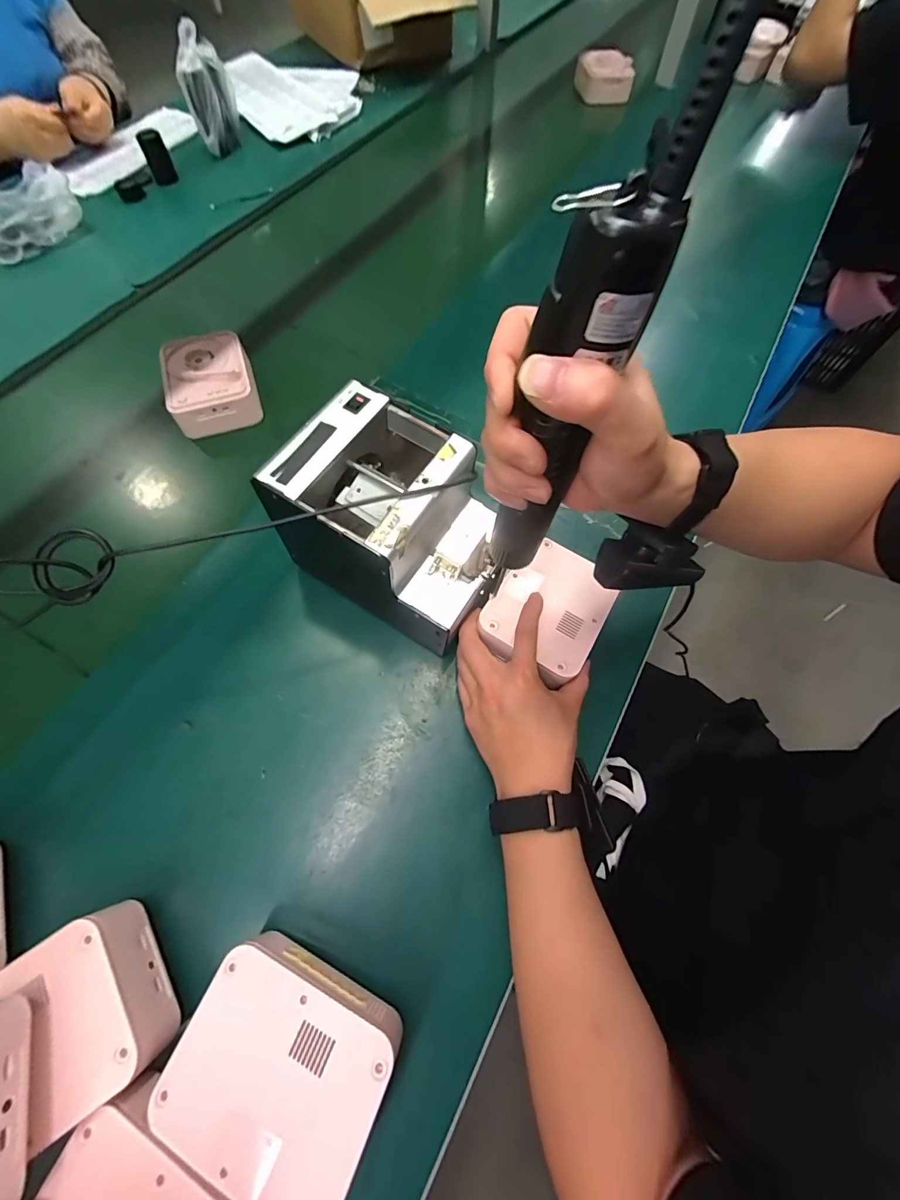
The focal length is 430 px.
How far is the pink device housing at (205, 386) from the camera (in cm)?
54.3
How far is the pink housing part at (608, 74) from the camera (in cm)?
95.4
